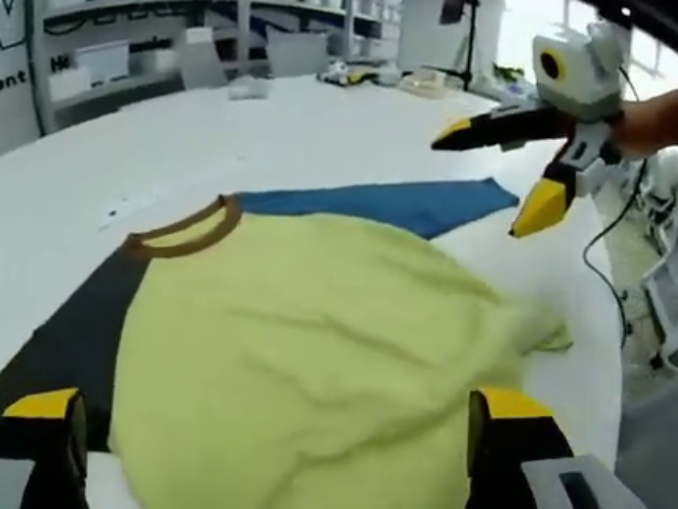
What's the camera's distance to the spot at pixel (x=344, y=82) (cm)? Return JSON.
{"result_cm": 114}
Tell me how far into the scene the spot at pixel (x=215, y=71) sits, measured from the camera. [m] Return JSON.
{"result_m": 1.89}
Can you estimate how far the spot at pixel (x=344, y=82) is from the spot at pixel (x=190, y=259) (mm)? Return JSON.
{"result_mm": 1081}
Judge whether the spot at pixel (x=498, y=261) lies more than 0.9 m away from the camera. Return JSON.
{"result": false}
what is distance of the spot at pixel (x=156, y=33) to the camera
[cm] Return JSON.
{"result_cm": 196}
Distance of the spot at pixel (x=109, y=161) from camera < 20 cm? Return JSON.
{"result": false}
